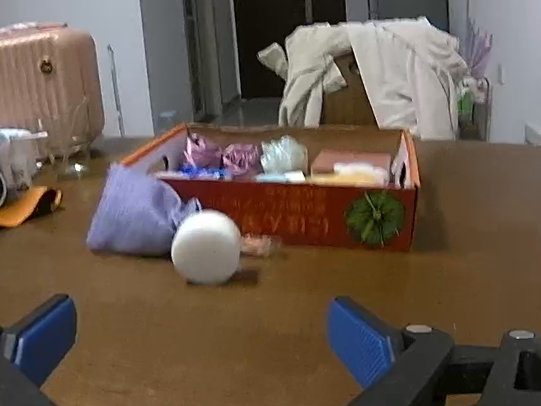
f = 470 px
width of the white foam roll in scene - 5.9 cm.
d(the white foam roll at <207, 242>, the box at <306, 213>) - 10.8 cm.
the box distance from viewpoint - 44.9 cm.
range to the white foam roll - 40.2 cm.
